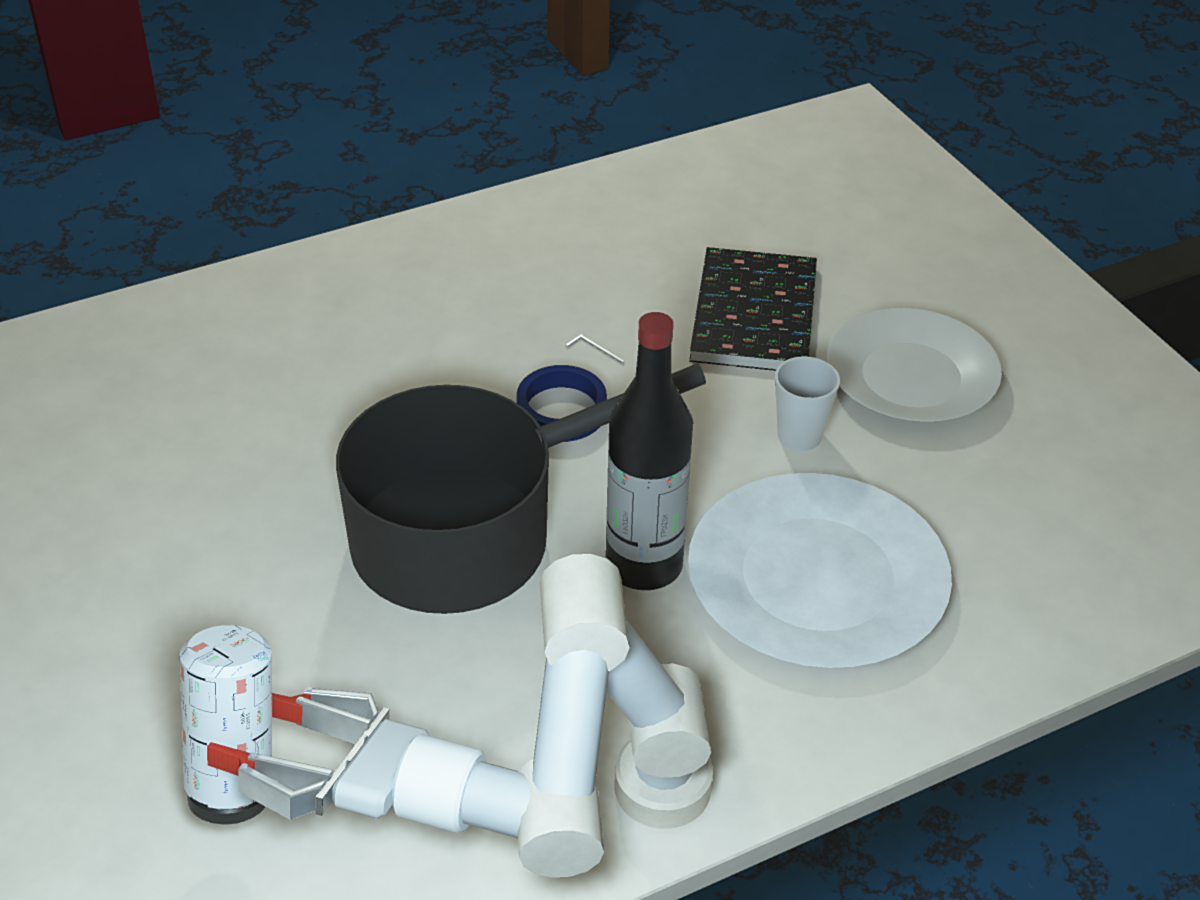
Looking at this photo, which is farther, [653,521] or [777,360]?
[777,360]

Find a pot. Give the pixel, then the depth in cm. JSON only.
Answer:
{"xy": [454, 484], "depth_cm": 172.8}

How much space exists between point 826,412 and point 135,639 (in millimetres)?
716

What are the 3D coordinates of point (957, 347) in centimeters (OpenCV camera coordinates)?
(39.6, -11.4, 188.6)

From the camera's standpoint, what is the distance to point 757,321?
1903 millimetres

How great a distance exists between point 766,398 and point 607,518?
309mm

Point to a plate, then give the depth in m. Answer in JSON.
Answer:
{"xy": [914, 364], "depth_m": 1.874}

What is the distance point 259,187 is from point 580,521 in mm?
1691

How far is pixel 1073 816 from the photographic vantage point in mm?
2195

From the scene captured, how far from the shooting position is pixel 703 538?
5.462 ft

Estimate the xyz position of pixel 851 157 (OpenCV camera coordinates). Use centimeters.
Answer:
(32.1, -37.3, 217.0)

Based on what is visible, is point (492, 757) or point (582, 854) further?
point (492, 757)

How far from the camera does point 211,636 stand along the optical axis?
4.387ft

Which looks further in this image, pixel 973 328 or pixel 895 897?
pixel 895 897

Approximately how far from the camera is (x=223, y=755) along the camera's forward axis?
131.7 centimetres

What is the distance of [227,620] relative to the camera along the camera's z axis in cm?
159.9

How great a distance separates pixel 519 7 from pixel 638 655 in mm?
2604

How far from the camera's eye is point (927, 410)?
1813 millimetres

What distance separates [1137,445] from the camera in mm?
1791
